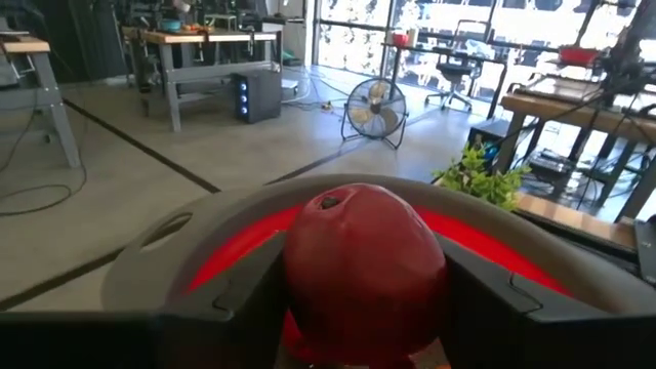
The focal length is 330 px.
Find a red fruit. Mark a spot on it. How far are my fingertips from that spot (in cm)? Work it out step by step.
Where the fingertips would meet: pixel (360, 245), depth: about 11.0 cm
Red fruit: pixel (365, 264), depth: about 7.5 cm
Ahead = object depth - fingertip depth = 7.5 - 11.0 = -3.5 cm
Right of the fingertips: about -0.2 cm
Down from the fingertips: about -0.2 cm
Straight-line distance = sqrt(ahead^2 + right^2 + down^2) = sqrt((-3.5)^2 + (-0.2)^2 + (-0.2)^2) = 3.5 cm
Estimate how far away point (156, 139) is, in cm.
280.3
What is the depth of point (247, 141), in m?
2.912
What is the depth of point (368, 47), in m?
4.776
